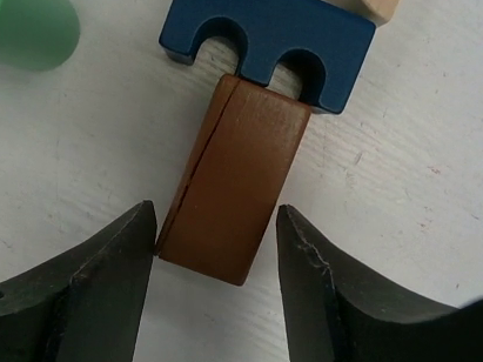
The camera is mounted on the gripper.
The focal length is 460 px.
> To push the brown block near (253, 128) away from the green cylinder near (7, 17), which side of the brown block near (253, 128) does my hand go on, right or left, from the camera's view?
Left.
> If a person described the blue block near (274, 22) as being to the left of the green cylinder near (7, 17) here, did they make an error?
Yes.
